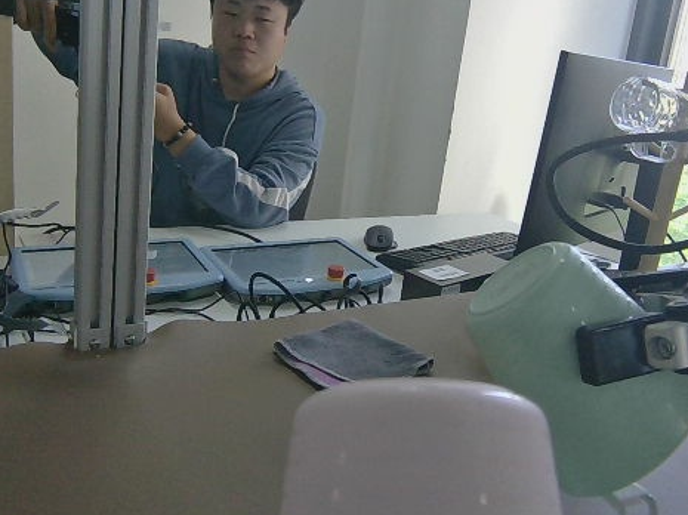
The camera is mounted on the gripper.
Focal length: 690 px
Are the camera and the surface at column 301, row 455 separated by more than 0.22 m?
No

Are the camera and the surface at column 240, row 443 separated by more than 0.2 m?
Yes

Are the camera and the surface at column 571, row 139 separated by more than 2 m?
No

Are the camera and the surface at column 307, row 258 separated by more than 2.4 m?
No

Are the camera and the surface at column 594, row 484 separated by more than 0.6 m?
No

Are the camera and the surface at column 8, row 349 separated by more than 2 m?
No

